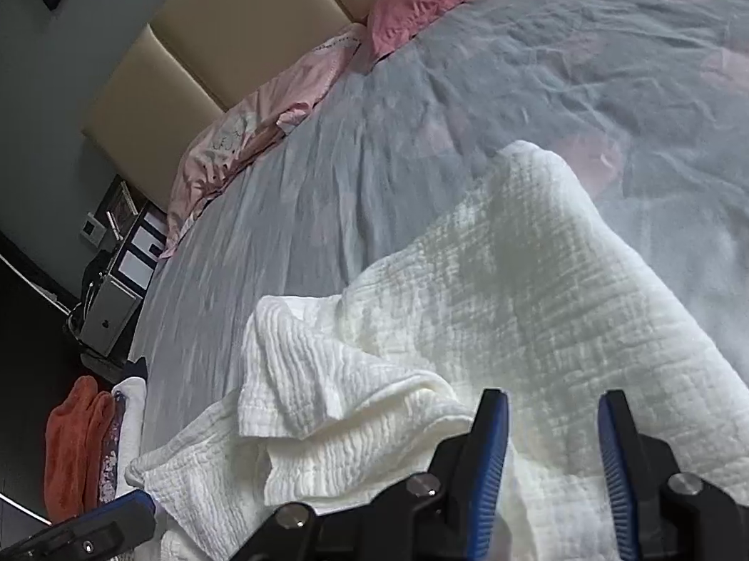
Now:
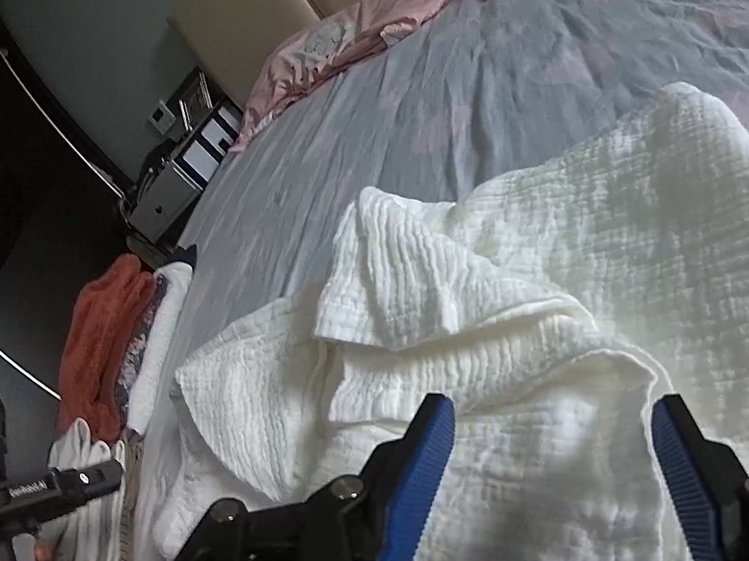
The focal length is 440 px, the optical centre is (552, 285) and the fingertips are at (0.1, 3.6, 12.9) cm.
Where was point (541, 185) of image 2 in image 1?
[405, 268]
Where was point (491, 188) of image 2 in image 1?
[366, 278]
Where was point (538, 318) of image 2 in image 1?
[403, 395]
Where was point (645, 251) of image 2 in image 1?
[488, 318]
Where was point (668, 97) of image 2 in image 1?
[504, 160]
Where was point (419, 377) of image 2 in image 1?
[325, 458]
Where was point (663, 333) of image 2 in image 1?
[507, 391]
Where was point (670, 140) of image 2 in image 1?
[503, 206]
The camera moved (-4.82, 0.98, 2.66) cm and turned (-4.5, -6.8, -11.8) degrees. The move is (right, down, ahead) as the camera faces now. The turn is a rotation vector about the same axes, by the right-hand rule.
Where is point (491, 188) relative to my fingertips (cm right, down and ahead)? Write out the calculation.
In image 1: (366, 278)
Lens distortion: too large to triangulate
Depth ≈ 25.2 cm
Right of the camera ≈ -3.6 cm
Down from the camera ≈ -5.7 cm
From the fingertips = (right, down, depth) − fingertips = (-3.6, -5.7, 25.2) − (0.1, 3.6, 12.9) = (-3.7, -9.3, 12.3) cm
Between the fingers? no
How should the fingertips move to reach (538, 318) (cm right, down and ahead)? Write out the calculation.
In image 1: (403, 395)
Lens distortion: too large to triangulate
Depth ≈ 17.7 cm
Right of the camera = (x − centre x) × depth ÷ focal length = (538 − 552) × 17.7 ÷ 440 = -0.6 cm
Down from the camera = (y − centre y) × depth ÷ focal length = (318 − 285) × 17.7 ÷ 440 = 1.3 cm
From the fingertips = (right, down, depth) − fingertips = (-0.6, 1.3, 17.7) − (0.1, 3.6, 12.9) = (-0.7, -2.3, 4.8) cm
Between the fingers? no
